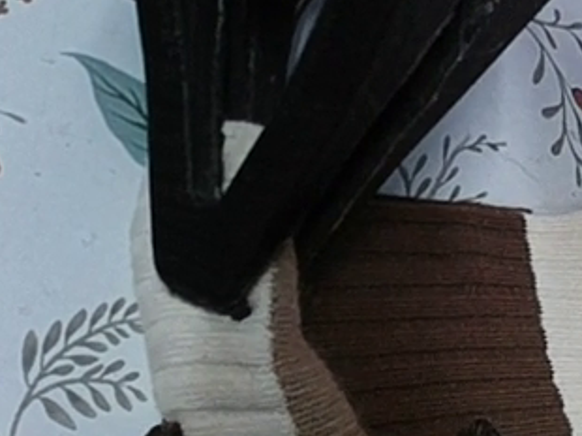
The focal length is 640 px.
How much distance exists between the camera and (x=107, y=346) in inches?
4.19

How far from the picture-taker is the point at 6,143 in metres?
0.112

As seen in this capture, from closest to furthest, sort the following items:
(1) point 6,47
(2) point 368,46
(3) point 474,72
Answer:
(2) point 368,46, (3) point 474,72, (1) point 6,47

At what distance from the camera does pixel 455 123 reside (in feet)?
0.489

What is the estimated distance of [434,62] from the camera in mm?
92

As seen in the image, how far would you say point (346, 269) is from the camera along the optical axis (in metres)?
0.120

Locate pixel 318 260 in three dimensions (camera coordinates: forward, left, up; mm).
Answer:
(119, -5, -8)

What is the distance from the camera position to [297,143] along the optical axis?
84mm

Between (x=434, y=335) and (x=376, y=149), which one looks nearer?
(x=376, y=149)

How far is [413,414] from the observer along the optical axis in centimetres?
11.3

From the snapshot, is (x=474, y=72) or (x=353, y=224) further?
(x=353, y=224)

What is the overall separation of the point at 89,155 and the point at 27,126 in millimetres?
13

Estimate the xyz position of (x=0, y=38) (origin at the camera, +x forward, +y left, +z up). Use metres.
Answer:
(0.117, 0.059, 0.035)

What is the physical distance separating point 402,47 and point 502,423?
79mm

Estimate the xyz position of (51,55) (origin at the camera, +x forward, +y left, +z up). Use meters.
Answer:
(0.120, 0.049, 0.032)

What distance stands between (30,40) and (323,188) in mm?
73

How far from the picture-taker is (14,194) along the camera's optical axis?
10.9cm

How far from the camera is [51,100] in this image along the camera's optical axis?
0.385 ft

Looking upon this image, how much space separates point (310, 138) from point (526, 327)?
0.240ft

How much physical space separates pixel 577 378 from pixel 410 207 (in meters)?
0.054

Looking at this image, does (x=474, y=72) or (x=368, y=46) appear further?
(x=474, y=72)

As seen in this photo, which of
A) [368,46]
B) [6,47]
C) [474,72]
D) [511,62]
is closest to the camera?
[368,46]

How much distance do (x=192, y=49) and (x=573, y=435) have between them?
10.8 centimetres
